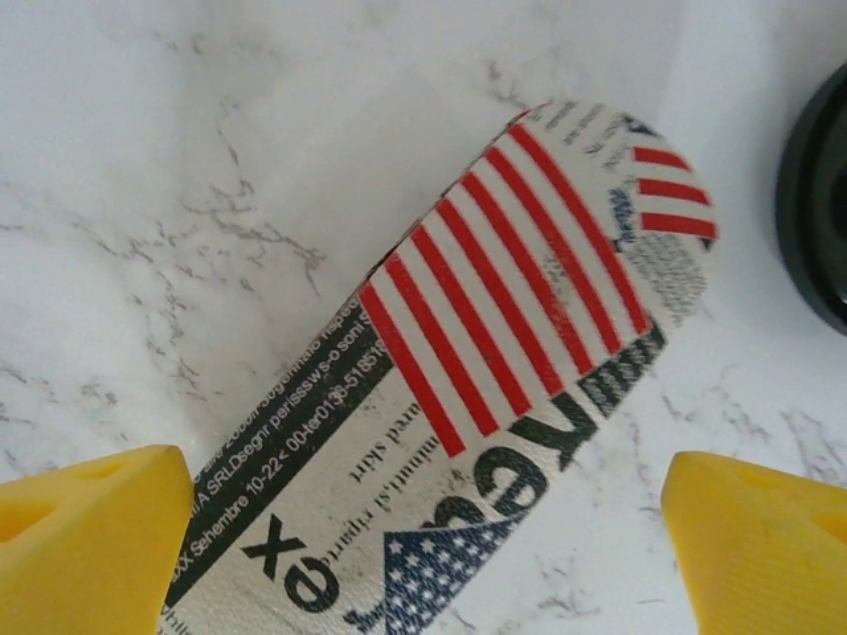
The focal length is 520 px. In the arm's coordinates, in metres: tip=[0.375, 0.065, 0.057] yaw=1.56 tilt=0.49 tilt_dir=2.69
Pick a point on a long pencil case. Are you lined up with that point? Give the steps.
Long pencil case: at (503, 396)
Where the gripper would land: (421, 467)
Gap right in the picture ≈ 0.016 m
Gap up in the picture ≈ 0.013 m
Picture right, in the arm's axes = (cos(yaw), sin(yaw)) = (cos(1.56), sin(1.56)) = (0.011, 1.000)
Picture up, in the arm's axes = (-sin(yaw), cos(yaw)) = (-1.000, 0.011)
Move = gap right * picture right + gap up * picture up = 0.016 * (0.011, 1.000) + 0.013 * (-1.000, 0.011) = (-0.013, 0.016) m
New position = tip + move = (0.375, 0.065) + (-0.013, 0.016) = (0.362, 0.081) m
Length of the move = sqrt((-0.013)^2 + 0.016^2) = 0.021 m
Lined up (within 0.02 m)? 0.021 >= 0.02, so no
